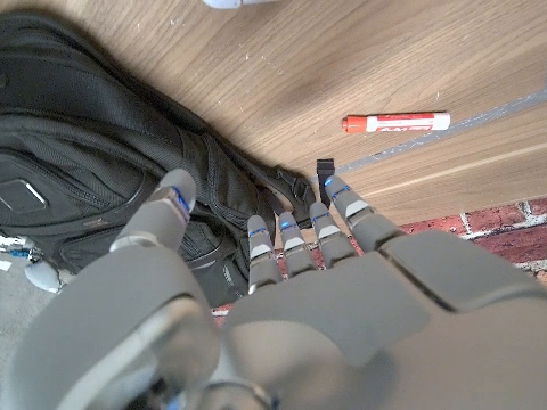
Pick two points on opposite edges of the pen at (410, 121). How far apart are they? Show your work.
Real span ~ 12.5 cm
Opposite edges: (341, 124), (450, 120)
Span in pixels = sqrt((450 - 341)**2 + (124 - 120)**2) = 109 px
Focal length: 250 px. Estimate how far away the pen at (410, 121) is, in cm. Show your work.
Depth = focal length * real span / span in pixels = 250 * 12.5 / 109 = 28.7 cm
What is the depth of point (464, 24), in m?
0.220
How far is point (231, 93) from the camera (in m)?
0.300
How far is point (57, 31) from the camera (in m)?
0.232
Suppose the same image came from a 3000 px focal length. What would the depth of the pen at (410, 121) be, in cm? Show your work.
Depth = focal length * real span / span in pixels = 3000 * 12.5 / 109 = 344.0 cm
